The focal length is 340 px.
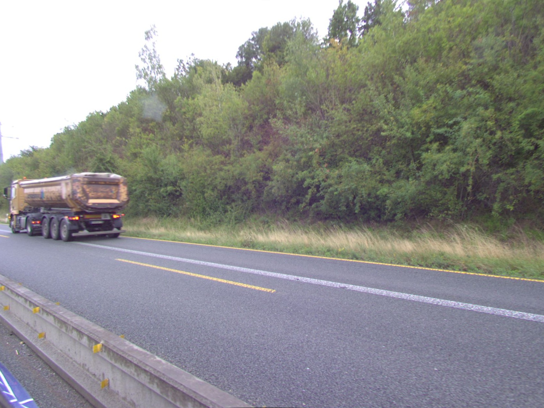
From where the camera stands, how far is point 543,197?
1044 centimetres

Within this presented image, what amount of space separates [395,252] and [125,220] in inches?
445

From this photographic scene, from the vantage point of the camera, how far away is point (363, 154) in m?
16.4

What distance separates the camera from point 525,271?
705 cm

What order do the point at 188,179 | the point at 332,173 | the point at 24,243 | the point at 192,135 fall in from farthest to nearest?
the point at 192,135
the point at 188,179
the point at 24,243
the point at 332,173

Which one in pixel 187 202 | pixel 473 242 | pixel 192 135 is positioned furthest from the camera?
pixel 192 135

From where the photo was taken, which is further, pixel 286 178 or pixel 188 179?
pixel 188 179

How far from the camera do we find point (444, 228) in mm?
11222

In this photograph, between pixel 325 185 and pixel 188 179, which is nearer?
pixel 325 185

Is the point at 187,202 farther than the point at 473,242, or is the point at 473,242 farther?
the point at 187,202

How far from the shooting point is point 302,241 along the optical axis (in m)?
11.5

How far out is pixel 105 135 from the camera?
41.3 meters

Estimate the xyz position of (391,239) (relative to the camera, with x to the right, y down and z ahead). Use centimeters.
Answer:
(405, 117, 1157)

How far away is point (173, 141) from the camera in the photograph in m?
29.0

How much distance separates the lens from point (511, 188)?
410 inches

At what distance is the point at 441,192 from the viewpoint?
11.2 metres

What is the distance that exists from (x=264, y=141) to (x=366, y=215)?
11.2 m

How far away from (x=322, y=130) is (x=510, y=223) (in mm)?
7851

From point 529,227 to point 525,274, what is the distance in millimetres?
3576

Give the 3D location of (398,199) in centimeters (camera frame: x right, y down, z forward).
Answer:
(430, -16, 1159)

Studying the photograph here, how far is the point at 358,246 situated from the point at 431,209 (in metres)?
3.70

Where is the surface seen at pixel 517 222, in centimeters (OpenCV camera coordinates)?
(730, 54, 1020)

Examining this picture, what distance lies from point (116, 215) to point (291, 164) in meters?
7.90
